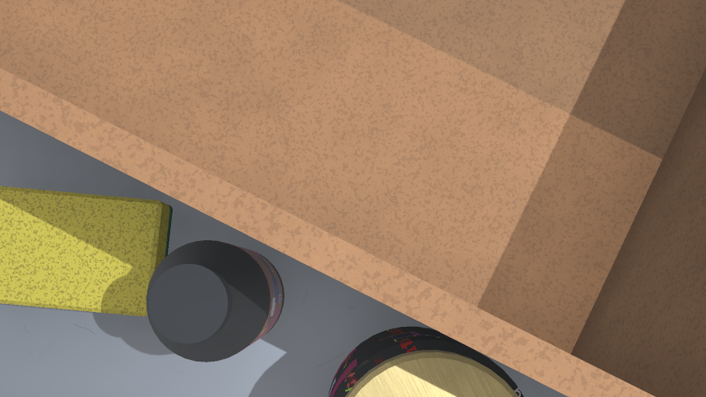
Measured from the camera, the bottle @ (213, 300) is 32.6 centimeters away.
Measured from the camera, the spot at pixel (335, 149) is 47.0 centimeters away.
Measured from the camera, the spot at pixel (270, 40) is 47.6 centimeters away.
Measured from the camera, the spot at pixel (15, 227) is 43.8 centimeters away.
Measured from the camera, the spot at pixel (479, 146) is 47.1 centimeters away.
Measured from the camera, the spot at pixel (305, 77) is 47.4 centimeters away.
The camera sees the spot at pixel (226, 366) at a depth of 46.2 centimeters.
The distance between the lens and the spot at pixel (144, 14) is 47.7 centimeters.
